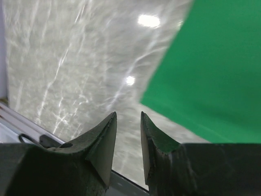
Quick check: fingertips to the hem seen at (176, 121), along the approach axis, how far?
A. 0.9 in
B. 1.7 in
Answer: B
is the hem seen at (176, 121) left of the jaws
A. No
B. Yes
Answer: A
